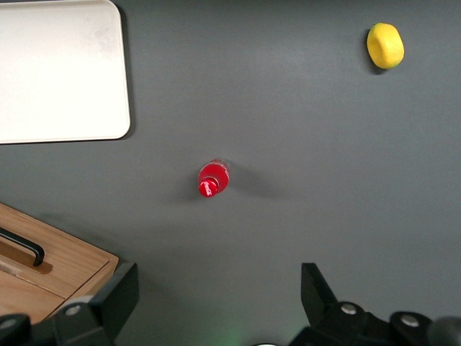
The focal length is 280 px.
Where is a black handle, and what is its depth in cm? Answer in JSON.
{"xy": [22, 244], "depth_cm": 49.0}
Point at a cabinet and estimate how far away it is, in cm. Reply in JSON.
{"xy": [64, 263], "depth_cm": 53.2}
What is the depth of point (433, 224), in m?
0.603
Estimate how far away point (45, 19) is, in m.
0.547
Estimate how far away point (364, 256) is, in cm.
61.6
